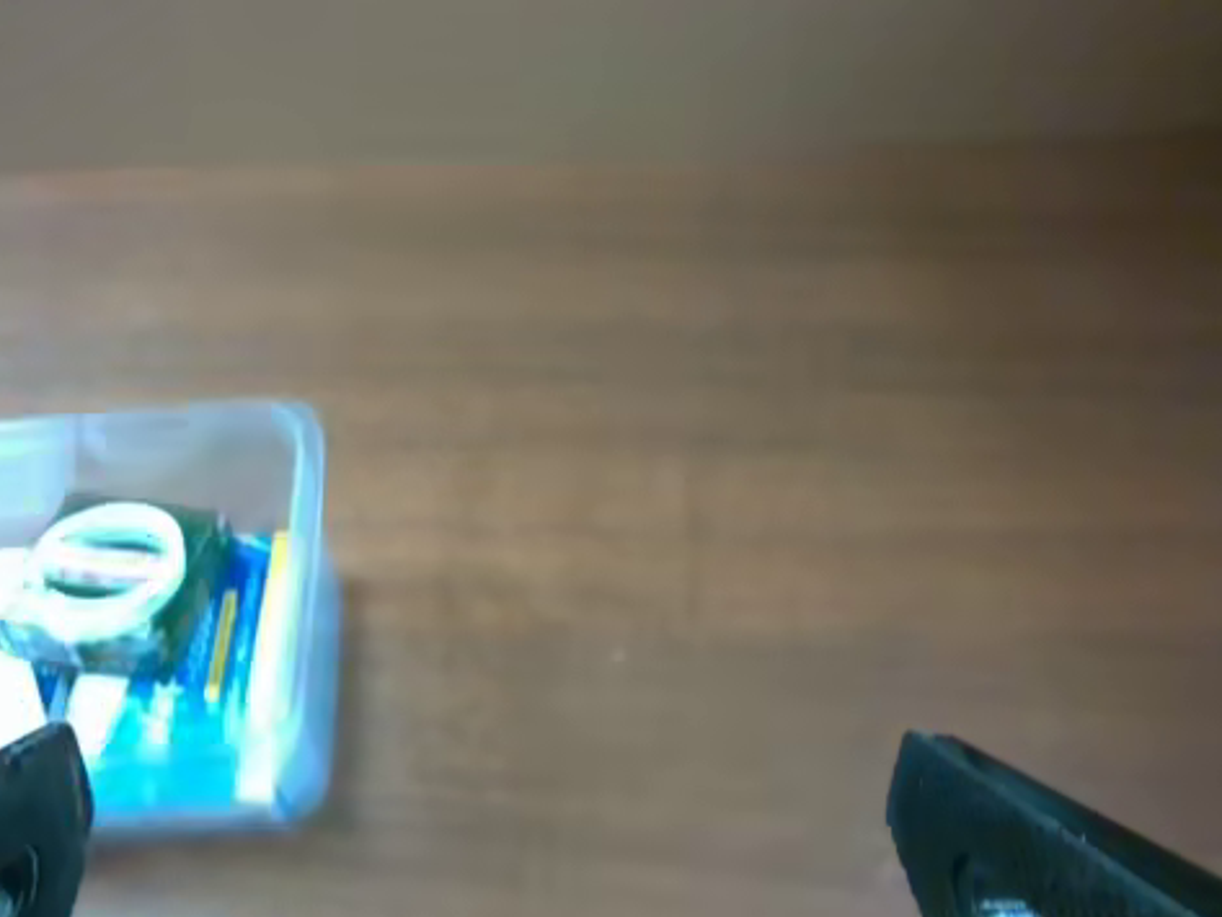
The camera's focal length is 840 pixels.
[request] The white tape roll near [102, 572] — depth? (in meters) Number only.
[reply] 0.310
